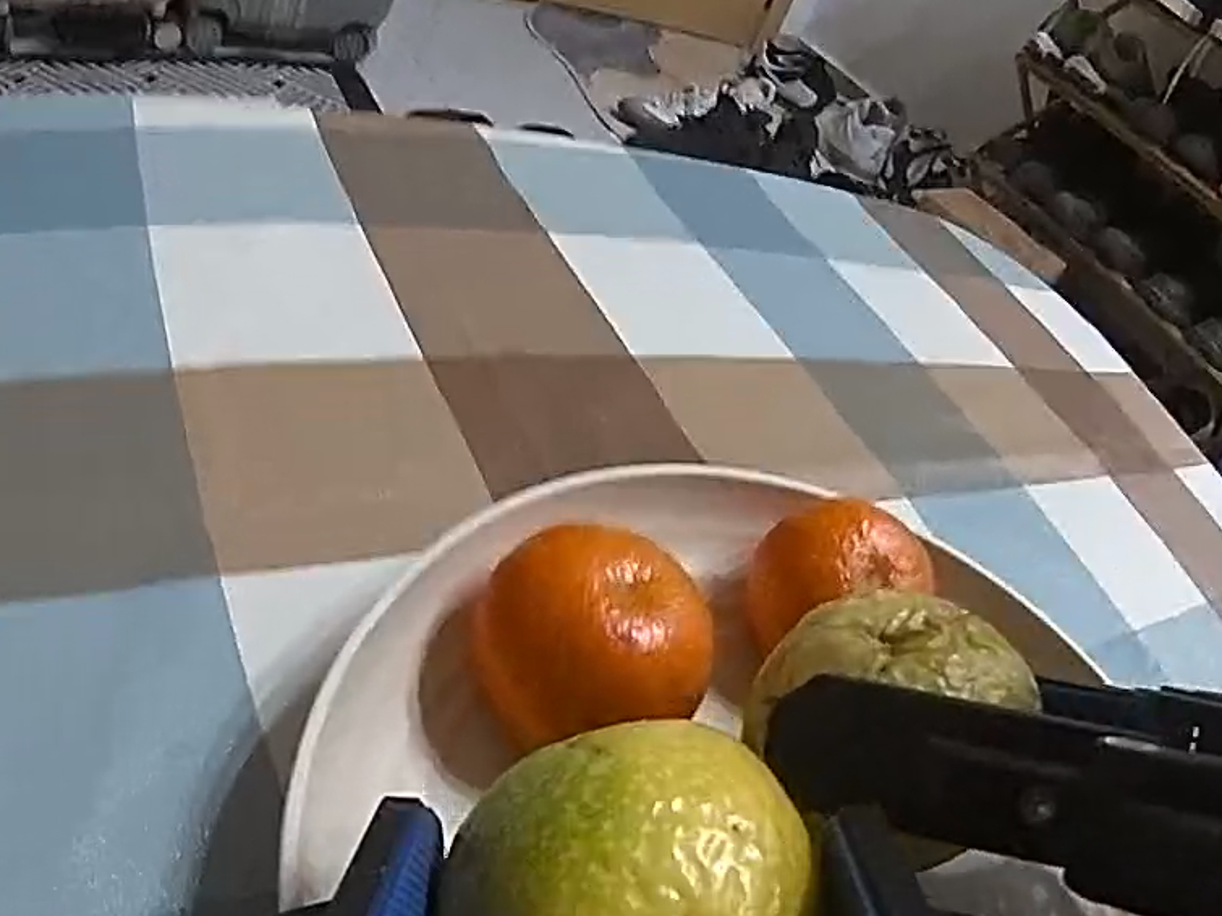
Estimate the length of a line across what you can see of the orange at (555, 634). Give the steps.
True span ≈ 4.2 cm
Edges: (464, 654), (708, 603)
Apparent span = √((708 − 464)² + (654 − 603)²) = 249 px
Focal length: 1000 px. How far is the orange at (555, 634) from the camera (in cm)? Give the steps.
Distance = focal length × true span / apparent span = 1000 × 4.2 / 249 = 16.9 cm
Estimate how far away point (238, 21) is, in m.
1.27
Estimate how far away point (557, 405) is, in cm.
25.5
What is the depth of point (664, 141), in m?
1.51
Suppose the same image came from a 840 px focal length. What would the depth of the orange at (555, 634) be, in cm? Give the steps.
Distance = focal length × true span / apparent span = 840 × 4.2 / 249 = 14.2 cm
